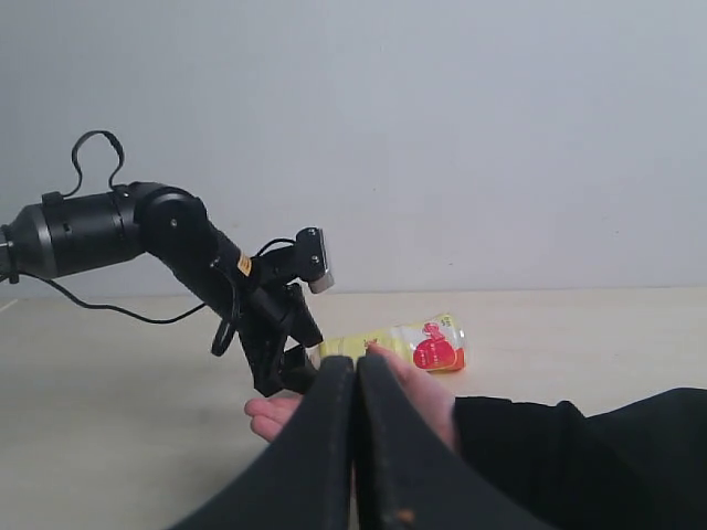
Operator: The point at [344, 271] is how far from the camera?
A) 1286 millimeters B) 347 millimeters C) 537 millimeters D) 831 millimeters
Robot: D
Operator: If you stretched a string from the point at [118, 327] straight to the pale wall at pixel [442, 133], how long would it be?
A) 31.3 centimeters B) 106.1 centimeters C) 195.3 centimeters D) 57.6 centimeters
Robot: D
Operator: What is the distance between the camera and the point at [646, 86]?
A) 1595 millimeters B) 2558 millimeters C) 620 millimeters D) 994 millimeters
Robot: C
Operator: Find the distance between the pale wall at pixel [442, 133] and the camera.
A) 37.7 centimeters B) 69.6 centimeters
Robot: B
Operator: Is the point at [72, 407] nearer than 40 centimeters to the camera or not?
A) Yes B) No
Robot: B
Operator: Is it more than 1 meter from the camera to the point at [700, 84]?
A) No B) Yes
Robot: A
